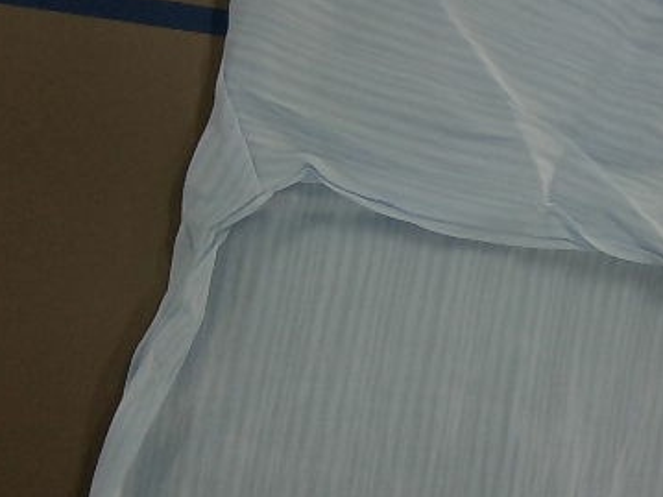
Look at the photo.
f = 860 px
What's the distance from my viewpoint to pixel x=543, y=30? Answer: Roughly 32.6 cm from the viewpoint.
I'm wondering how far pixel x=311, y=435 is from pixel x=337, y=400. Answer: Looks like 1.5 cm.
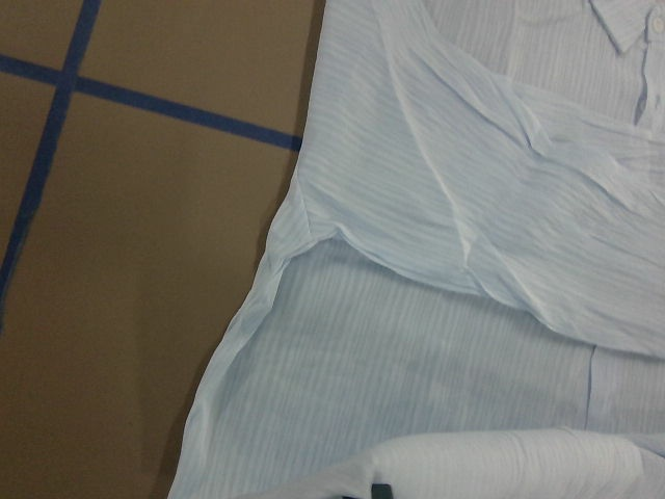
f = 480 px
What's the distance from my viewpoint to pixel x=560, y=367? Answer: Roughly 33.5 cm from the viewpoint.
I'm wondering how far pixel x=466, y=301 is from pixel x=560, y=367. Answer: Looks like 8.3 cm.
